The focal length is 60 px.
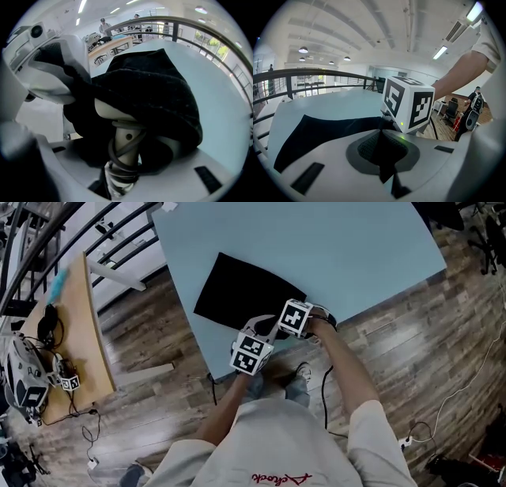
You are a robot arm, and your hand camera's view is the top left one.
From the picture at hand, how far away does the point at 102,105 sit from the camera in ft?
0.249

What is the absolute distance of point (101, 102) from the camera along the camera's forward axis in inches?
3.02

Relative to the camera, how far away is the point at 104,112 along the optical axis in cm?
7.6

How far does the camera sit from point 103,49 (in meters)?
0.566

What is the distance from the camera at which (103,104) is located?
7.6cm
